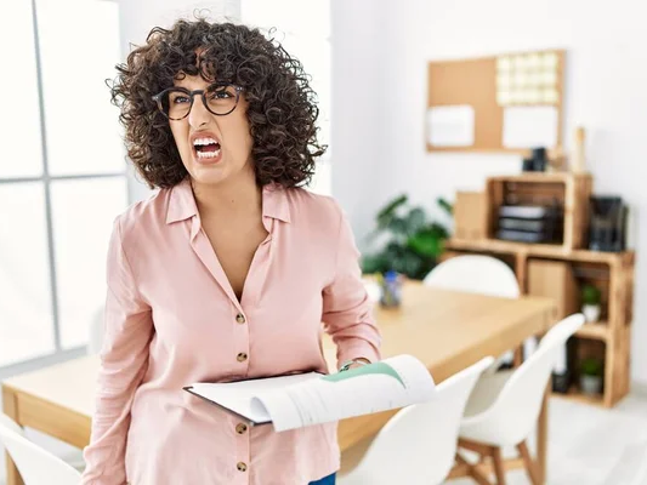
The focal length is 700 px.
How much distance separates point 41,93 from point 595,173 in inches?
110

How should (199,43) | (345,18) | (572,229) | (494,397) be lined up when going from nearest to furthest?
(199,43) < (494,397) < (572,229) < (345,18)

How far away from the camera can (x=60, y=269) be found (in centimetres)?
283

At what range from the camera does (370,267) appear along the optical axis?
415cm

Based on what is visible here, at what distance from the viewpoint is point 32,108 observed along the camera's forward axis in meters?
2.68

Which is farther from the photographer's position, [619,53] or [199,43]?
[619,53]

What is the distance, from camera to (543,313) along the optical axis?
2675 mm

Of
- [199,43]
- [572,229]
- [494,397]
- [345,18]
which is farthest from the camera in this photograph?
[345,18]

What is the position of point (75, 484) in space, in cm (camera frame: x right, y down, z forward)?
(-48, 47, 136)

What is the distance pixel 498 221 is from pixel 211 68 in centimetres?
315

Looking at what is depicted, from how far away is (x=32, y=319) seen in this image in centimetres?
277

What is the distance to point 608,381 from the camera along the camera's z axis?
141 inches

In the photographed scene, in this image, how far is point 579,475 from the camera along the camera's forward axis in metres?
2.86

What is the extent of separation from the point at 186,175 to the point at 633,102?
10.2 feet

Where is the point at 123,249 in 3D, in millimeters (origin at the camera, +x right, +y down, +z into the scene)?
(-310, 10, 1076)

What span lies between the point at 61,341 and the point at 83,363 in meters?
0.94

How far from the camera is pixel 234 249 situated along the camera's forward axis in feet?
3.70

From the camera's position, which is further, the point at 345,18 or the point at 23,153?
the point at 345,18

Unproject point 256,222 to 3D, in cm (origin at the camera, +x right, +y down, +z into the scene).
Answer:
(-11, -3, 115)

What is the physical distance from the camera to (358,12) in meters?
4.37

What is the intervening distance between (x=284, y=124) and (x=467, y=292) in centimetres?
193

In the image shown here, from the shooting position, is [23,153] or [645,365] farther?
[645,365]

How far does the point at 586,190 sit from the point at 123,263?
3.18 m
